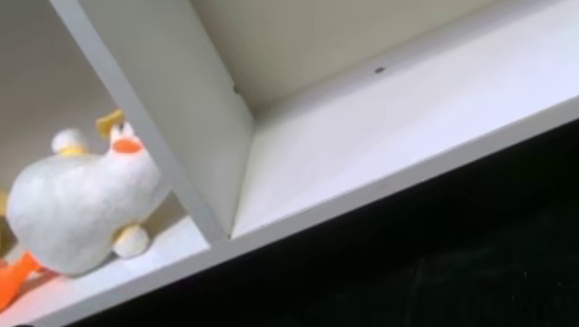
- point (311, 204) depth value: 12.9 inches
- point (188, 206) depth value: 13.0 inches
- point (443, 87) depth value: 14.9 inches
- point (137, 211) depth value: 14.6 inches
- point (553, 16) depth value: 15.5 inches
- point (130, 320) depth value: 19.3 inches
